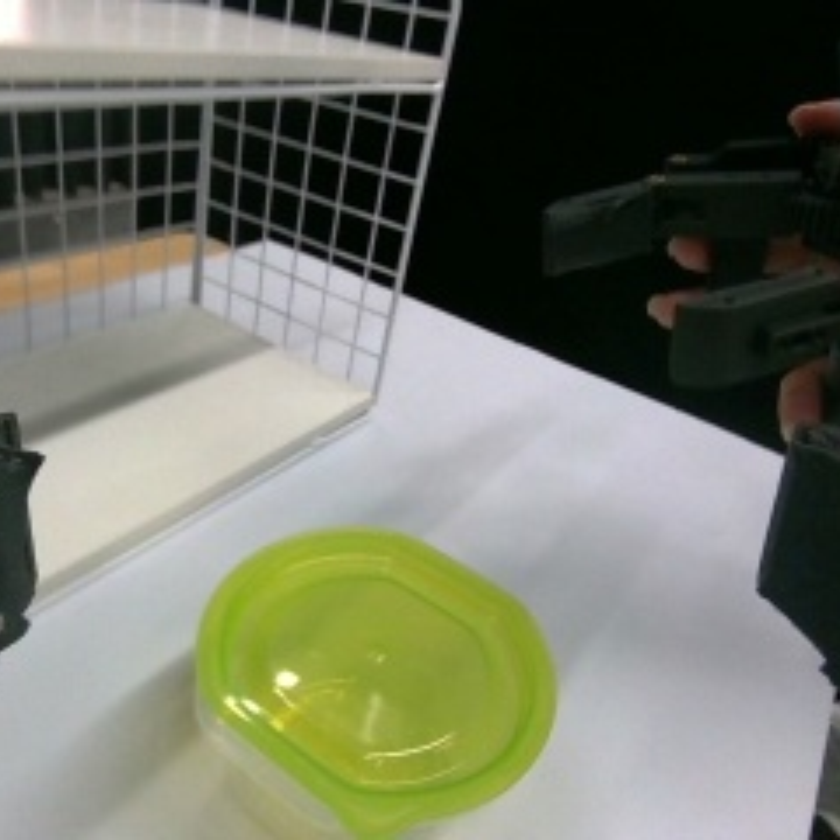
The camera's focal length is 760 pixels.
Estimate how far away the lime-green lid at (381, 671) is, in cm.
22.4
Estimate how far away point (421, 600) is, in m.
0.253
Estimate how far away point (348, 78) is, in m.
0.321
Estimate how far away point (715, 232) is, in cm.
26.1
